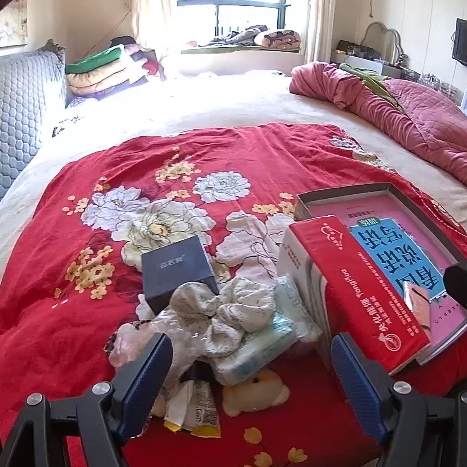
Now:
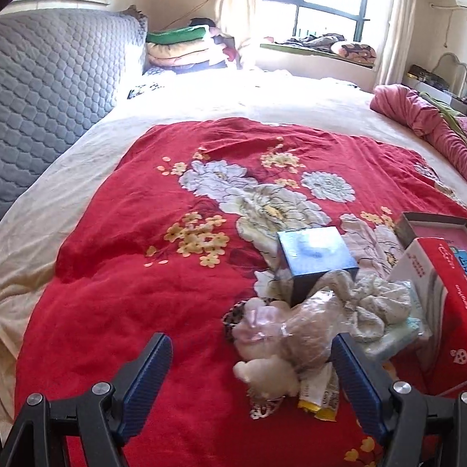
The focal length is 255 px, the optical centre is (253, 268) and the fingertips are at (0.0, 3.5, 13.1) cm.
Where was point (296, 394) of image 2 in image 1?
[163, 414]
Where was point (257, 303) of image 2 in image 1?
[126, 329]
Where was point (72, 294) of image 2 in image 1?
[3, 344]
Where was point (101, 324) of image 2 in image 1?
[23, 366]
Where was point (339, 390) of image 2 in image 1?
[216, 405]
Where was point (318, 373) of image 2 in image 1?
[176, 393]
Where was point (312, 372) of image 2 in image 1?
[171, 393]
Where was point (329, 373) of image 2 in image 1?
[190, 392]
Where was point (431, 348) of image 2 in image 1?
[326, 348]
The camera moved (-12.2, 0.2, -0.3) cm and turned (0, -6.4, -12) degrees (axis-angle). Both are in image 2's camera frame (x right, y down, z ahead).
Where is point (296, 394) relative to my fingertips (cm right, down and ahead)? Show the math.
Match in image 1: (163, 414)
Lens distortion: too large to triangulate
Estimated depth ≈ 20.2 cm
Right of the camera ≈ 3.8 cm
Down from the camera ≈ 11.0 cm
Offset = (right, down, depth) - fingertips = (3.8, 11.0, 20.2) - (0.0, 3.5, 13.1) = (3.8, 7.5, 7.1) cm
Between the fingers? no
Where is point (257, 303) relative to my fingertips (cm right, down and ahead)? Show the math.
Match in image 1: (126, 329)
Lens distortion: too large to triangulate
Estimated depth ≈ 25.8 cm
Right of the camera = (x - centre x) · depth / focal length = (257 - 253) · 25.8 / 255 = 0.4 cm
Down from the camera = (y - centre y) · depth / focal length = (303 - 268) · 25.8 / 255 = 3.5 cm
Offset = (right, down, depth) - fingertips = (0.4, 3.5, 25.8) - (0.0, 3.5, 13.1) = (0.4, 0.0, 12.7) cm
Between the fingers? no
